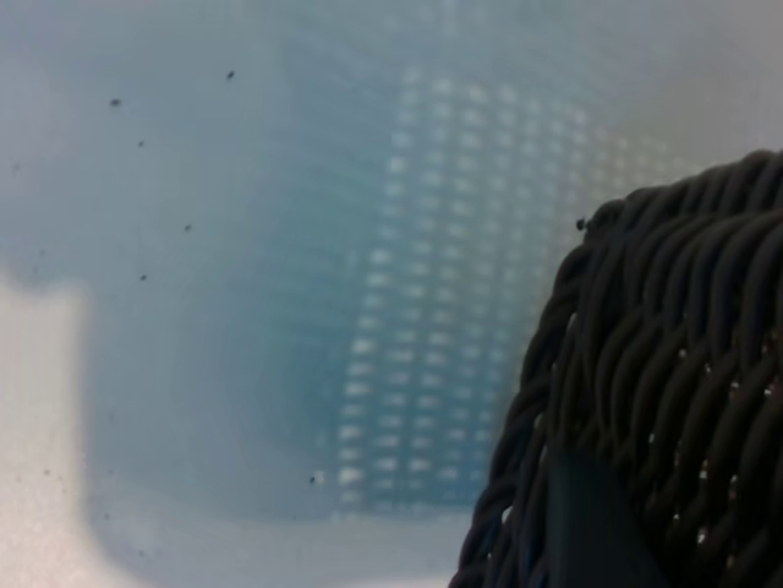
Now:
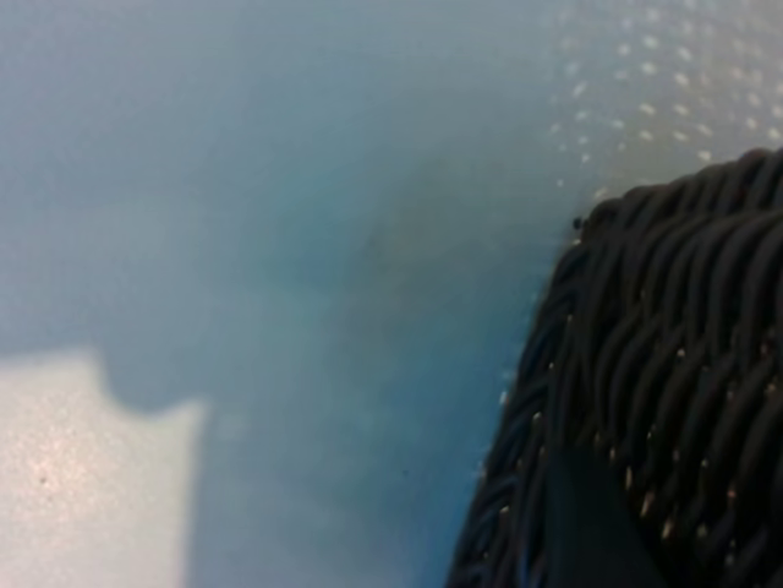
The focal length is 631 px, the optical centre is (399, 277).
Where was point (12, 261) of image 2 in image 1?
out of view
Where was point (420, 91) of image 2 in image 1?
out of view
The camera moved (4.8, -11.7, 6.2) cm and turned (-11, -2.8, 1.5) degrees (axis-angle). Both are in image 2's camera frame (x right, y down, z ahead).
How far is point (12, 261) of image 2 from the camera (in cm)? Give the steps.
In image 1: out of view, so can't triangulate
Depth by eye ≈ 10.7 cm
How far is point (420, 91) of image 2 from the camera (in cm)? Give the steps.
In image 1: out of view, so can't triangulate
Depth by eye ≈ 13.7 cm
